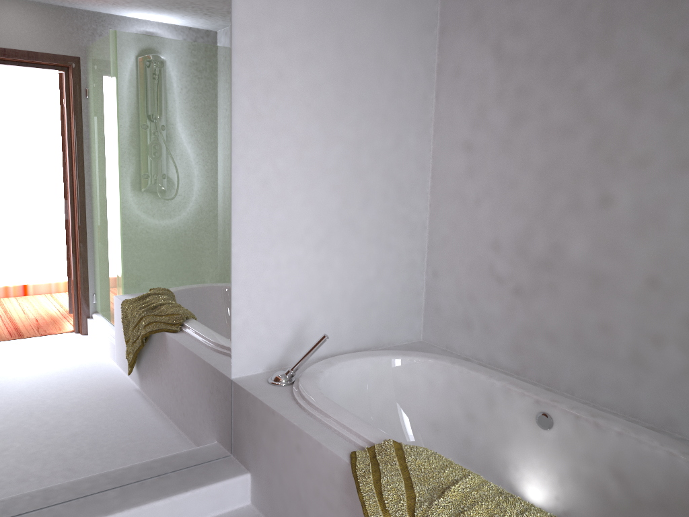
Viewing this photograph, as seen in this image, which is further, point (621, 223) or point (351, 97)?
point (351, 97)

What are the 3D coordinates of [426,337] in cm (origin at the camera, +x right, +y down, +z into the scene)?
(41, 40, 298)

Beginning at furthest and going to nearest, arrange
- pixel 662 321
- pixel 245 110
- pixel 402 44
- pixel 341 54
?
1. pixel 402 44
2. pixel 341 54
3. pixel 245 110
4. pixel 662 321

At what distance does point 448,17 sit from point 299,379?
1.75m

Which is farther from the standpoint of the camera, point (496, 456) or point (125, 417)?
point (496, 456)

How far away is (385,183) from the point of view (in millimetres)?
2732

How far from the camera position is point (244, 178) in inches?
91.2

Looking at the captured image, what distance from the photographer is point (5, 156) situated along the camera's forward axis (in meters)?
1.82

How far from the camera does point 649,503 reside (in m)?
1.89

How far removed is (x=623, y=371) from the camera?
2153mm

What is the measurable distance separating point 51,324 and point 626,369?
6.54 feet

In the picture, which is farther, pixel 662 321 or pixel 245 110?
pixel 245 110

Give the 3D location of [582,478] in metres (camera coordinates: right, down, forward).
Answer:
(0.83, 0.77, 2.08)

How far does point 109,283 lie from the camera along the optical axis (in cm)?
205

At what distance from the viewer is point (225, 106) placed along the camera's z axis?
2.21 m

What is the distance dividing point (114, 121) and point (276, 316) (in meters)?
0.99

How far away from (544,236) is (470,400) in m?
0.74

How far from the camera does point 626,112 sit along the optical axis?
2.08 meters

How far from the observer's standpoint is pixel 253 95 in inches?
90.0

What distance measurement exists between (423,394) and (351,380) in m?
0.33

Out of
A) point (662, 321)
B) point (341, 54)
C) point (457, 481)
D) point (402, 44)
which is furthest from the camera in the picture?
point (402, 44)

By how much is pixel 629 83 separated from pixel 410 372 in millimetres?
1433

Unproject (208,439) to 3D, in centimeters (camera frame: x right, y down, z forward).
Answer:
(-54, 72, 236)
